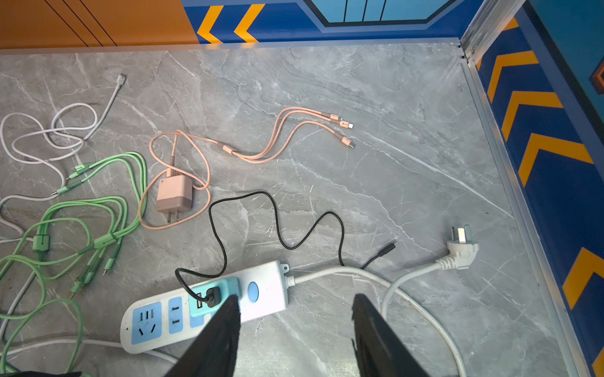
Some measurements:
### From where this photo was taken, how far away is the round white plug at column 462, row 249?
Approx. 26.6 cm.

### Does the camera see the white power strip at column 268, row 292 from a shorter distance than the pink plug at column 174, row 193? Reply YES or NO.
YES.

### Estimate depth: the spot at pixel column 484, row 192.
Approx. 31.8 cm.

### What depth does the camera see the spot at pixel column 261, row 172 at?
Approx. 33.9 cm.

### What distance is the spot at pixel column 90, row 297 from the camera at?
Approx. 28.2 cm.

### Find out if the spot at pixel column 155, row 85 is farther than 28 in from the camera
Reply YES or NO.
NO.

